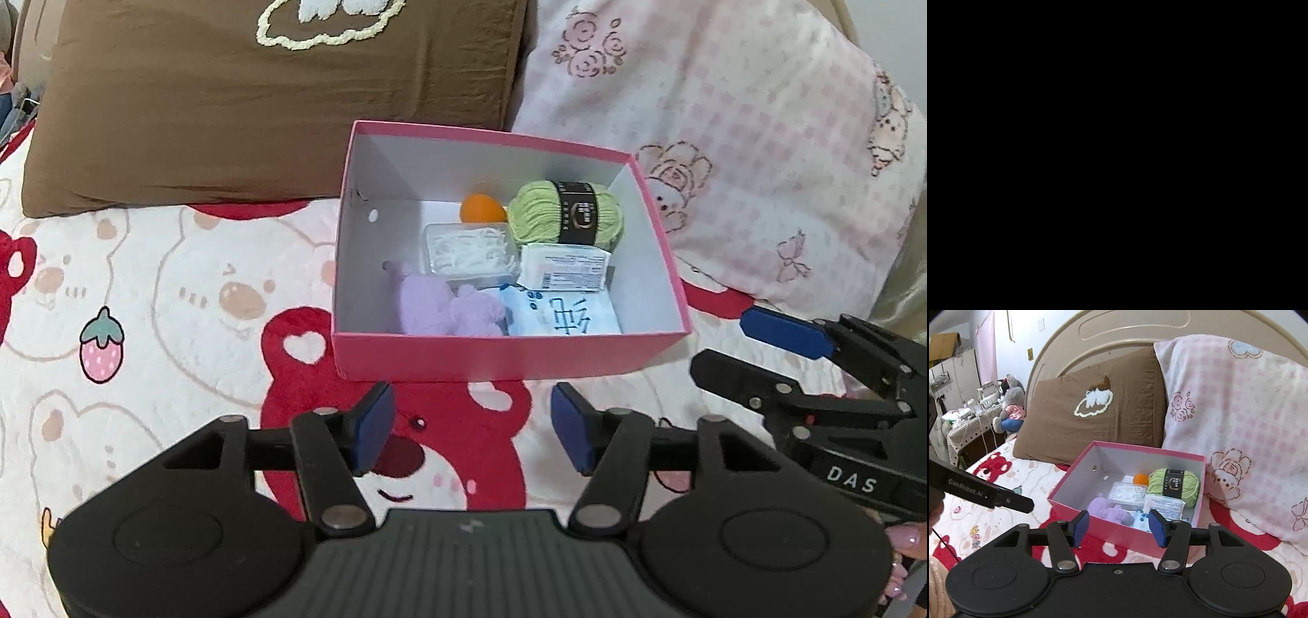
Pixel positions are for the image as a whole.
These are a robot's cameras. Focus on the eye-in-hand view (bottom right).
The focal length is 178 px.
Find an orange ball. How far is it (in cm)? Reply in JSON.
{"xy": [1140, 479], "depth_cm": 42.9}
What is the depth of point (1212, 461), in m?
0.348
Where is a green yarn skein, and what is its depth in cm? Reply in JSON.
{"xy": [1175, 486], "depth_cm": 35.5}
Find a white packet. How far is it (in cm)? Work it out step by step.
Pixel: (1163, 505)
Edge pixels: (1143, 504), (1182, 511)
Size in pixels = sqrt((1182 - 1143)^2 + (511 - 504)^2) = 40 px
Real size ≈ 8.2 cm
Depth = focal length * real size / size in pixels = 178 * 8.2 / 40 = 36.5 cm
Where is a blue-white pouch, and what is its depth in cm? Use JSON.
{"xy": [1143, 521], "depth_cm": 35.8}
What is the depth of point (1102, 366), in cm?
46.6
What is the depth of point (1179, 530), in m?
0.085
